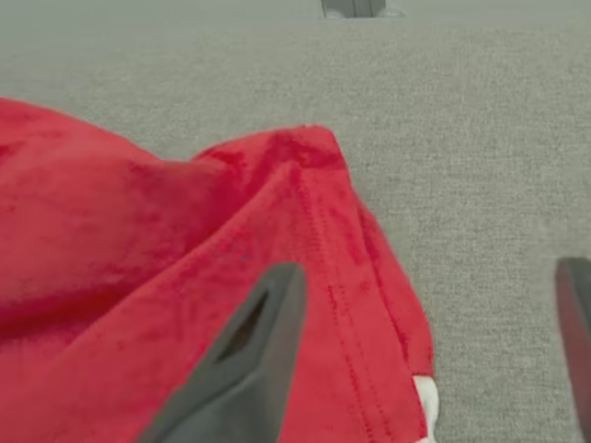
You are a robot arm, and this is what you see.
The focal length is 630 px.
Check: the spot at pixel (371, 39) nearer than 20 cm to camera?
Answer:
no
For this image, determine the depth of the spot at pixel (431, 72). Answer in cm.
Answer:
I'd estimate 33.9 cm.
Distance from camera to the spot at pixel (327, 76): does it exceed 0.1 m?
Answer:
yes
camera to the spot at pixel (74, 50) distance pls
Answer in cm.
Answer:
44.3 cm, roughly.
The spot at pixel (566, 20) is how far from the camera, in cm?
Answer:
It's roughly 36.4 cm from the lens.
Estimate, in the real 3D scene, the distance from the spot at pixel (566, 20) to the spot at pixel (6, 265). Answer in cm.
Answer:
They're about 32.6 cm apart.
